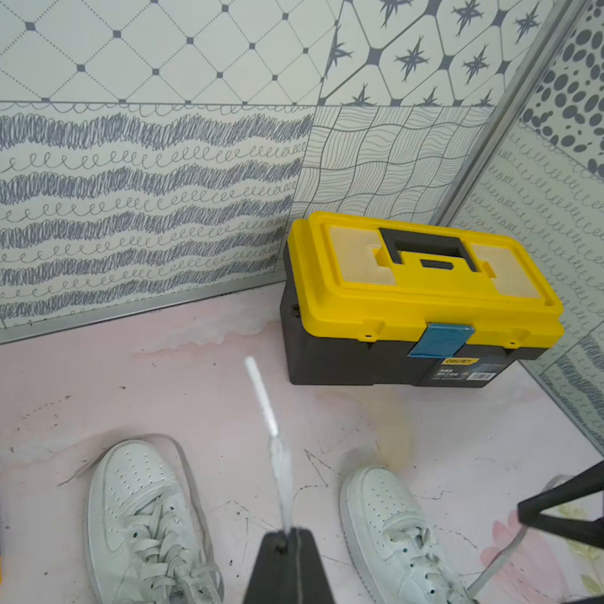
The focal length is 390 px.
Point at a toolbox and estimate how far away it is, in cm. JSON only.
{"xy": [411, 304], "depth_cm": 44.5}
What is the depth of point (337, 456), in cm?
50.9
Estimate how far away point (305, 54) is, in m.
0.46
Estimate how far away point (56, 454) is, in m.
0.43
